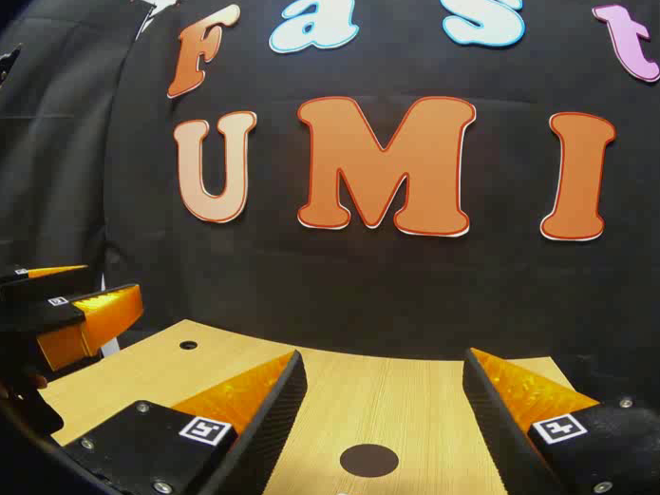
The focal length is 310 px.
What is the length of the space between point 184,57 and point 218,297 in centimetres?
86.8

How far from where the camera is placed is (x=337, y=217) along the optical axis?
26.38 inches

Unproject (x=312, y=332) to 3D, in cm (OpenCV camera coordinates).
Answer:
(-5.2, 26.2, 80.6)

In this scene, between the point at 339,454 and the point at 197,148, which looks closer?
the point at 339,454

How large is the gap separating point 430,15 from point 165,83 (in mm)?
822

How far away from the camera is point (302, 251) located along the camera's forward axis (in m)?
0.73

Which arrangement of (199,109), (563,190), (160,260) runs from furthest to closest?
(160,260), (199,109), (563,190)

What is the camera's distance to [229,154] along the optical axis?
72.0 centimetres

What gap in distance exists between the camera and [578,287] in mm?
543

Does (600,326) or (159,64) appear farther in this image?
(159,64)

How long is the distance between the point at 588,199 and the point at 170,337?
1.19 metres

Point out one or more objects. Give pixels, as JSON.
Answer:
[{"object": "coaster", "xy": [368, 460]}, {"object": "square black-and-white marker", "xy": [205, 428]}]

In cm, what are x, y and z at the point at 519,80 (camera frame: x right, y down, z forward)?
(38.2, -39.4, 44.9)

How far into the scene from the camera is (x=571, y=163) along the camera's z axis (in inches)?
18.12

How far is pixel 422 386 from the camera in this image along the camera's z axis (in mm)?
608

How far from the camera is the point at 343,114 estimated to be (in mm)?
591

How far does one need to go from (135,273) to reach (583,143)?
4.125 feet

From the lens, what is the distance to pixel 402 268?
668 mm
